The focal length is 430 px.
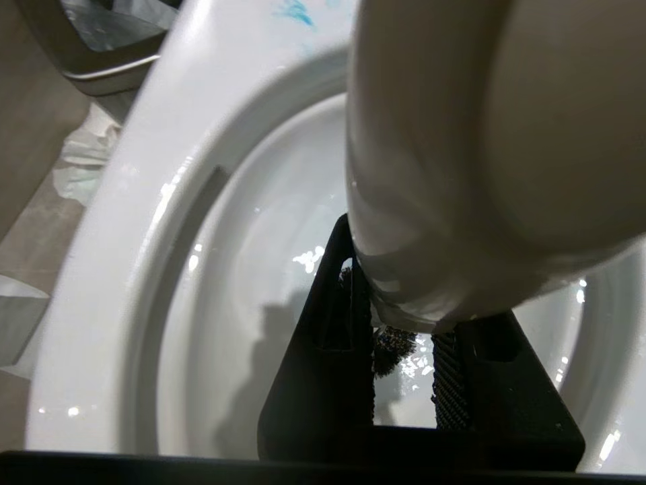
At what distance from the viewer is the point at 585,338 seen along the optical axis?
294mm

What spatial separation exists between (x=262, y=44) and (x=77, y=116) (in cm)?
52.5

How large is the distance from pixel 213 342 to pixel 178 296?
0.172 feet

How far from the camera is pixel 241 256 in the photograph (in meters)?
0.344

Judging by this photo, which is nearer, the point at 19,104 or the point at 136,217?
the point at 136,217

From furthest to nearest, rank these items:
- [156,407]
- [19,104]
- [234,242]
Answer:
1. [19,104]
2. [234,242]
3. [156,407]

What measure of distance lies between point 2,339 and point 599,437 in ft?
2.224

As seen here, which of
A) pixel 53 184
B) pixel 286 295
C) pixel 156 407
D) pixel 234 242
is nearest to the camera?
pixel 156 407

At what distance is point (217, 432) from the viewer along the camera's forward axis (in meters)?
0.315

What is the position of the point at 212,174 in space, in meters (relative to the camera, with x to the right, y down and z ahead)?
(-0.067, -0.042, 0.273)

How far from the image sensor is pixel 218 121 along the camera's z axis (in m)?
0.250

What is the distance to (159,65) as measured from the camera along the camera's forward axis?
0.253 m

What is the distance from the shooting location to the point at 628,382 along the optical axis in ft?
0.807

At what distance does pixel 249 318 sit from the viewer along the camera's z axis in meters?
0.360

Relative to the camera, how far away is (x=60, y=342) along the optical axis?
0.234m

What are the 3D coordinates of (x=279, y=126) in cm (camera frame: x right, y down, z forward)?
(-2.9, -7.9, 29.9)

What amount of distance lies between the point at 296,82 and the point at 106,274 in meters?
0.154

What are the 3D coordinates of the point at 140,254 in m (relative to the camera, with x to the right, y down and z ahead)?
(-0.097, 0.006, 0.241)

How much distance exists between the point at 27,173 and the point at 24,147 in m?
0.044

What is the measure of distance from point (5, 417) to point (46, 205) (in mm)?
307

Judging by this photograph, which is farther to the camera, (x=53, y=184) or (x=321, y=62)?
(x=53, y=184)

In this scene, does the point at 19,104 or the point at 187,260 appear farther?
the point at 19,104

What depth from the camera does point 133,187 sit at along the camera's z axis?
0.803 ft
